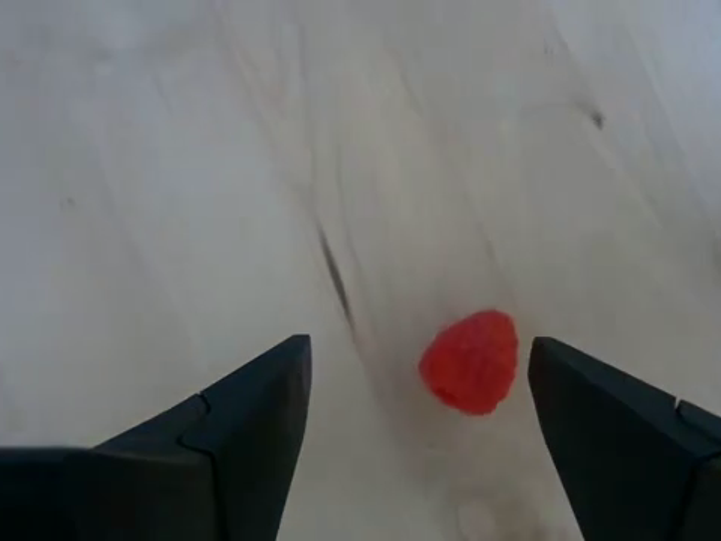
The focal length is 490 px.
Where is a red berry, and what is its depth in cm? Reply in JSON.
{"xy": [469, 361], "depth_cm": 12.4}
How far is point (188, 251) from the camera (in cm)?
14.4
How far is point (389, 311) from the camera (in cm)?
14.0
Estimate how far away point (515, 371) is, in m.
0.131
